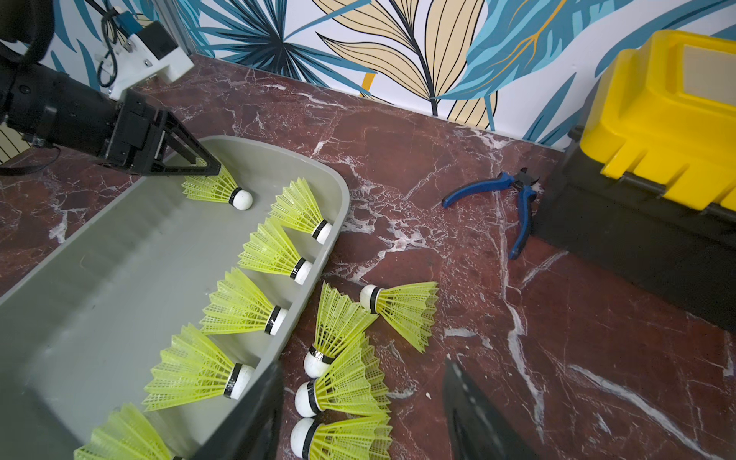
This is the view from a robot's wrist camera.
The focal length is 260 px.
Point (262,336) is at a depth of 10.7 in.
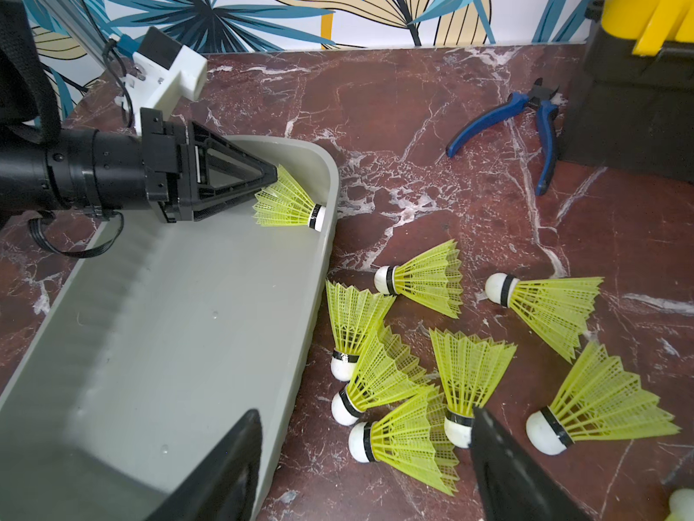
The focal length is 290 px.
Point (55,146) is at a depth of 8.8 in.
